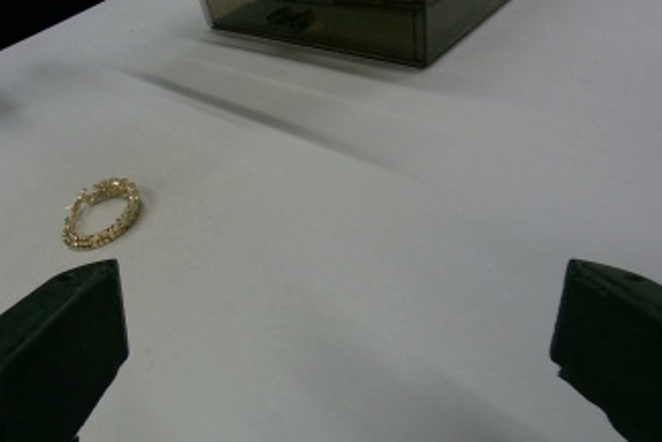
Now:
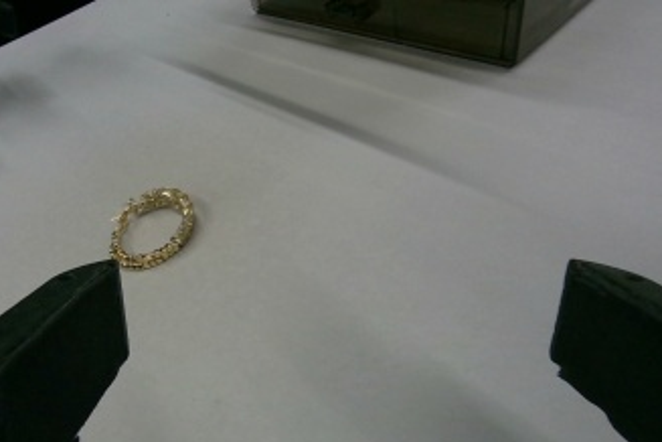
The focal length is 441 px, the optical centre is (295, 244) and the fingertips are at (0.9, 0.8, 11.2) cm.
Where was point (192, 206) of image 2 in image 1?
[137, 193]
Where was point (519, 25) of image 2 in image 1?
[425, 30]
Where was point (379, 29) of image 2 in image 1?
[314, 38]
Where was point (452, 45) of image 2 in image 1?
[375, 50]
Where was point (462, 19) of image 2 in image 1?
[380, 27]
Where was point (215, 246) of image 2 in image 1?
[159, 227]
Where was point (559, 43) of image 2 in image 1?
[467, 47]
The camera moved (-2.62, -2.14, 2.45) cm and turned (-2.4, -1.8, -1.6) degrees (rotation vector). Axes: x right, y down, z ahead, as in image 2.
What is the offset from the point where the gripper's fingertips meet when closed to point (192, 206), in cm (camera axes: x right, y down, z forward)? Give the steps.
Match in image 1: (137, 193)
Lens distortion: small
Without the rotation = (137, 193) rotated by (2.4, 1.8, 1.6) degrees = (153, 171)
Parallax in x = 153 − 192 = -39 px
Pixels from centre = 153 − 295 = -142 px
Depth = (focal length × move right − pixels from centre × move ahead) / parallax = (441 × (-2.62) − (-142) × 2.45) / (-39) = (-1155.42 − (-347.9)) / (-39) = -807.52 / (-39) = 20.7 cm
Right of the camera = (x − centre x) × depth / focal length = (192 − 295) × 20.7 / 441 = -4.8 cm
Down from the camera = (y − centre y) × depth / focal length = (206 − 244) × 20.7 / 441 = -1.8 cm
Offset = (right, down, depth) − fingertips = (-4.8, -1.8, 20.7) − (0.9, 0.8, 11.2) = (-5.7, -2.6, 9.5) cm
Would the fingertips close on that exact spot? no
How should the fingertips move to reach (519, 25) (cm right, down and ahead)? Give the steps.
Match in image 1: (425, 30)
Lens distortion: small
Without the rotation = (425, 30) rotated by (2.4, 1.8, 1.6) degrees = (450, 8)
Parallax in x = 450 − 519 = -69 px
Pixels from centre = 450 − 295 = 155 px
Depth = (focal length × move right − pixels from centre × move ahead) / parallax = (441 × (-2.62) − 155 × 2.45) / (-69) = (-1155.42 − 379.75) / (-69) = -1535.17 / (-69) = 22.2 cm
Right of the camera = (x − centre x) × depth / focal length = (519 − 295) × 22.2 / 441 = 11.3 cm
Down from the camera = (y − centre y) × depth / focal length = (25 − 244) × 22.2 / 441 = -11.0 cm
Offset = (right, down, depth) − fingertips = (11.3, -11.0, 22.2) − (0.9, 0.8, 11.2) = (10.4, -11.8, 11.0) cm
Would the fingertips close on that exact spot? no
